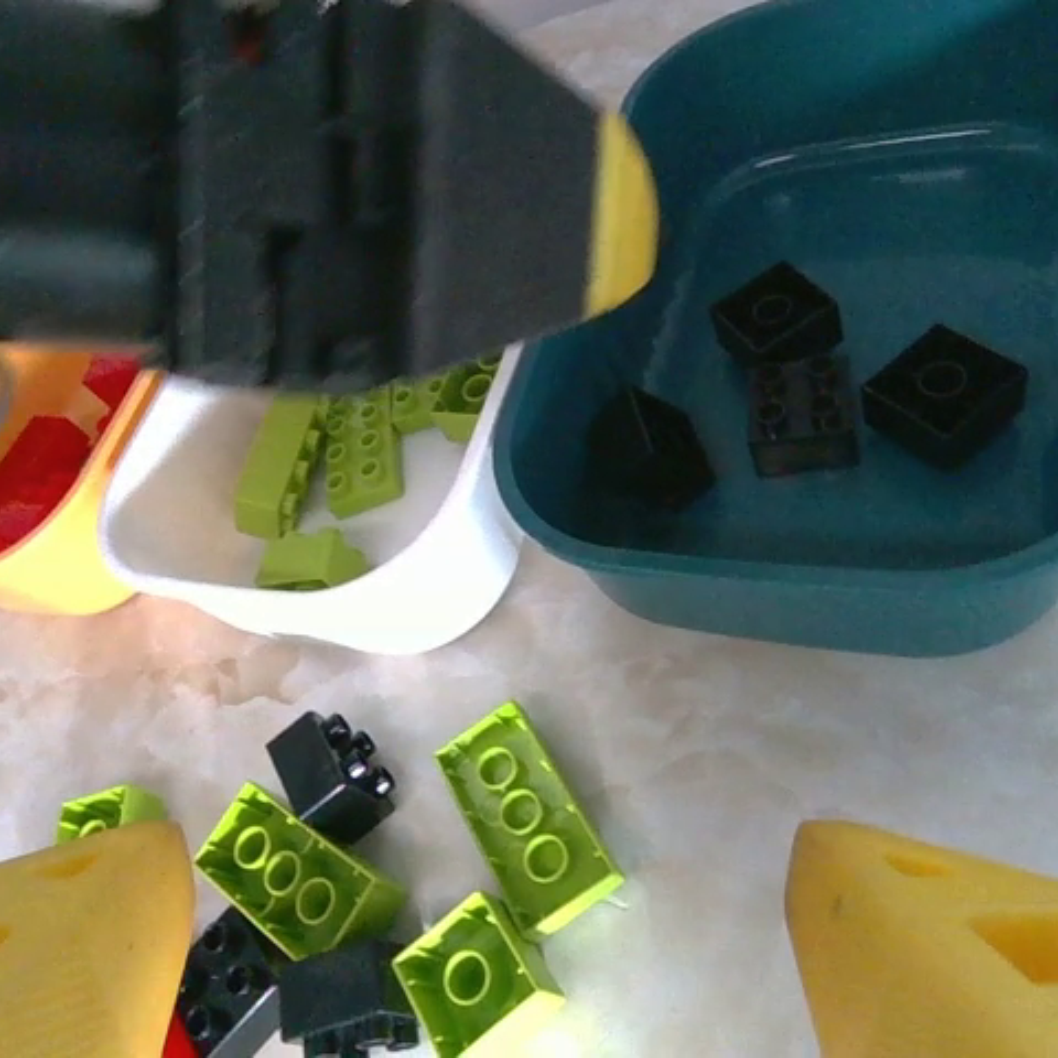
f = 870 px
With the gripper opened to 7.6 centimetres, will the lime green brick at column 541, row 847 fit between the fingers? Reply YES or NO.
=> YES
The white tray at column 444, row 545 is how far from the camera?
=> 25.6 centimetres
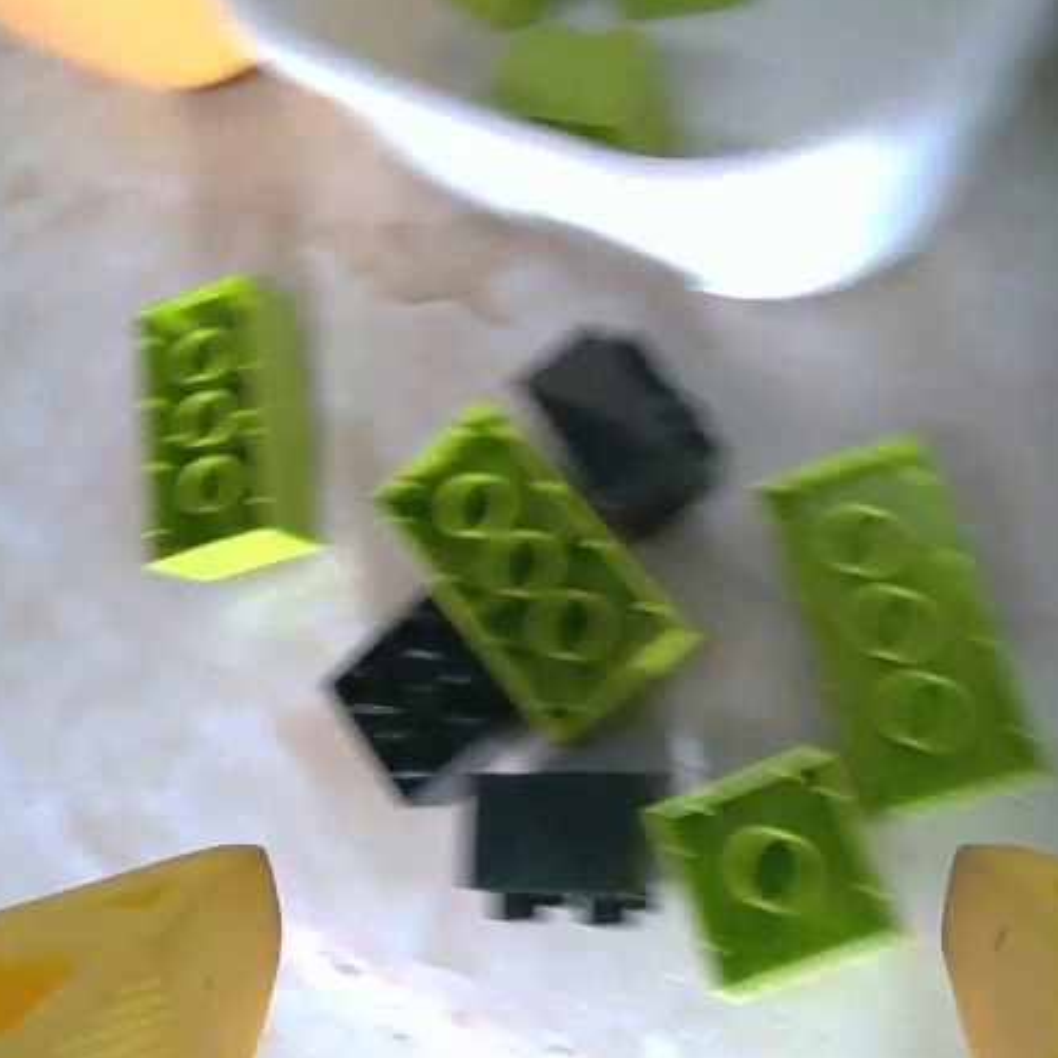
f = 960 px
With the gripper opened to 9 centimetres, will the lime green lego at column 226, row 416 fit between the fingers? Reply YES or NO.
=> YES
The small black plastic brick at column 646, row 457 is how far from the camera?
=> 16.9 centimetres
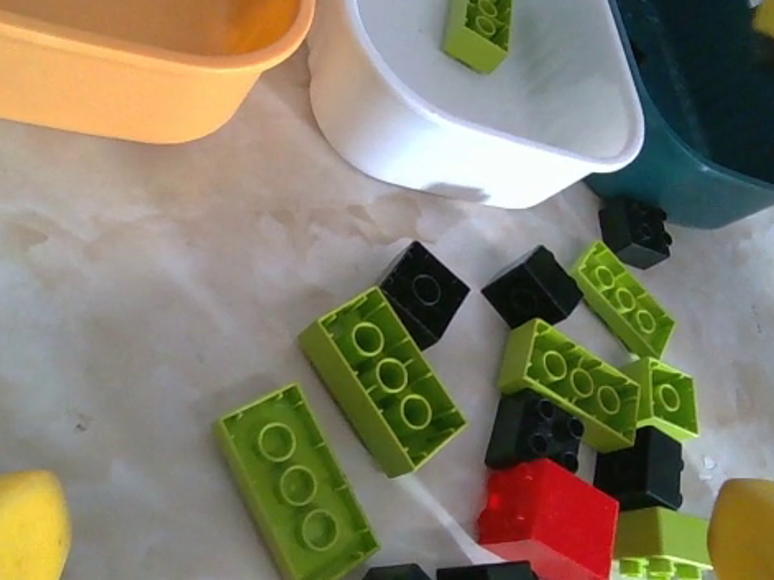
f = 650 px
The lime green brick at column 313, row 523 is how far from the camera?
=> 21.4 centimetres
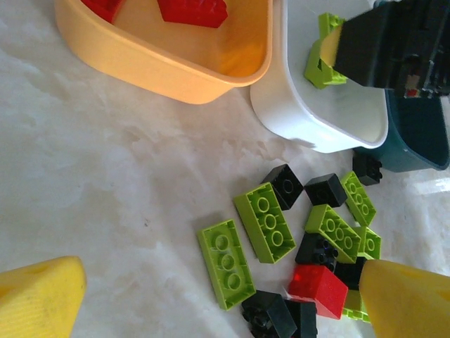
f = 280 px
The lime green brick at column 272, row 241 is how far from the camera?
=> 23.7 centimetres
